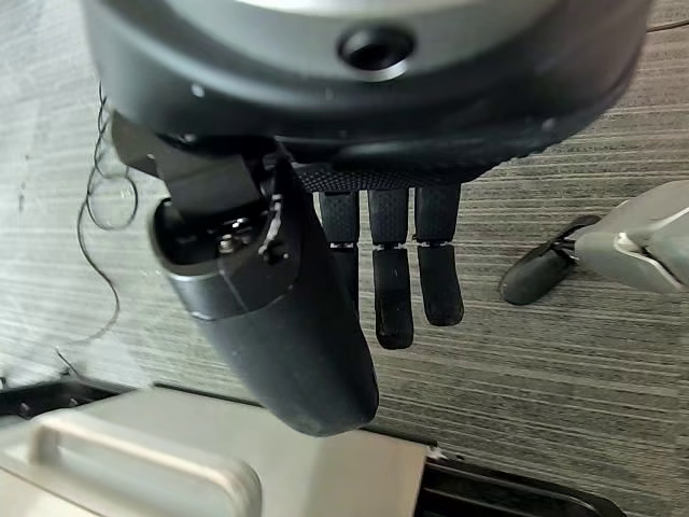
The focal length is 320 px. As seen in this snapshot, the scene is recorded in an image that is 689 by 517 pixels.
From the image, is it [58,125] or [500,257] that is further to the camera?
[58,125]

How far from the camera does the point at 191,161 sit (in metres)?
0.055

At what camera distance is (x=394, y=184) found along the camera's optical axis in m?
0.084

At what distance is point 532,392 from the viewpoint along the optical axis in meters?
0.559

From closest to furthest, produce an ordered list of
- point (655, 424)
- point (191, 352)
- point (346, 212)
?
point (346, 212), point (655, 424), point (191, 352)

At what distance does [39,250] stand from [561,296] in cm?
149.1

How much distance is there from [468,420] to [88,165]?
4.151ft

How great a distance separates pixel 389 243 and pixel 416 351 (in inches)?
20.65

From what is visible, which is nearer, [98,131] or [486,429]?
[486,429]

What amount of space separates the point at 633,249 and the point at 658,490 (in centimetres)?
46.5

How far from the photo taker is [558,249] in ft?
1.792

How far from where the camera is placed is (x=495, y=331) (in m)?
0.588

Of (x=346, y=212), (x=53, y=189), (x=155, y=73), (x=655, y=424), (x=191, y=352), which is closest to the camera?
(x=155, y=73)

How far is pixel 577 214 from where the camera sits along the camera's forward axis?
564 millimetres

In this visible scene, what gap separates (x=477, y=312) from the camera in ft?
1.974

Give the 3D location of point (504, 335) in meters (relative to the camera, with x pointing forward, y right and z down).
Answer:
(0.583, 0.292, 0.119)

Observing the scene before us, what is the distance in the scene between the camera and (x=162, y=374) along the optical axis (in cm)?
83.1

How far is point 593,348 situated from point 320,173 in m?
0.650

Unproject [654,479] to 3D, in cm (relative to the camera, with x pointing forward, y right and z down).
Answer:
(49.4, 49.2, 33.1)

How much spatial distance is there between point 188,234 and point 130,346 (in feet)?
3.316

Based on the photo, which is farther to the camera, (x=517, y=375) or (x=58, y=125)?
(x=58, y=125)

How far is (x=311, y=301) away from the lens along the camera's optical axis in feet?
0.209

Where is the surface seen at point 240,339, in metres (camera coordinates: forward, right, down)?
(0.060, -0.019, 0.013)
